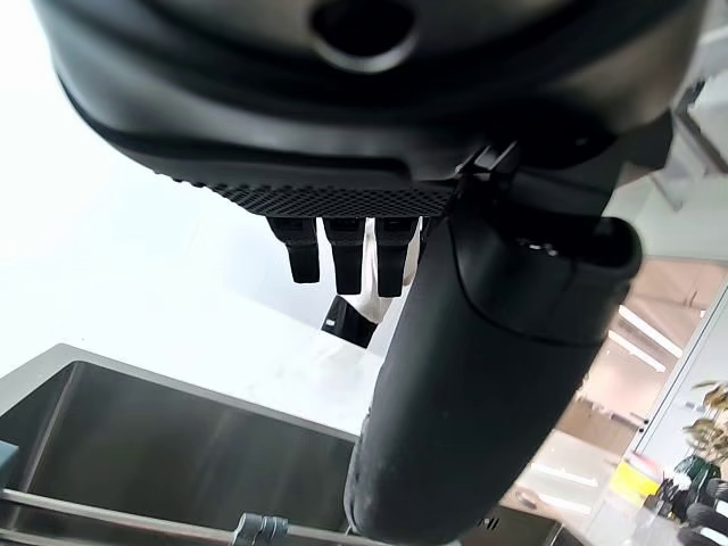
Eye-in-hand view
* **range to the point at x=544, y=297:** 61 millimetres
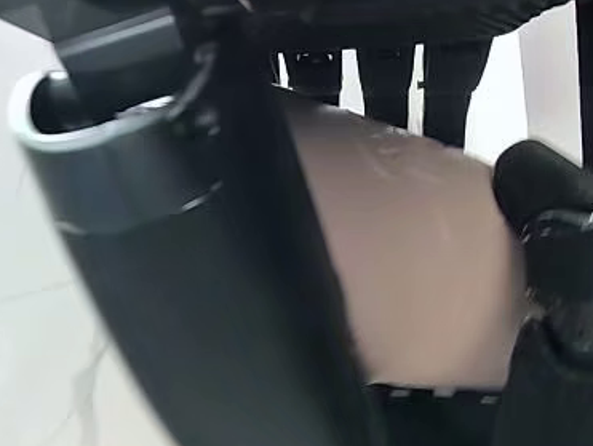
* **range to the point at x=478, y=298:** 110 millimetres
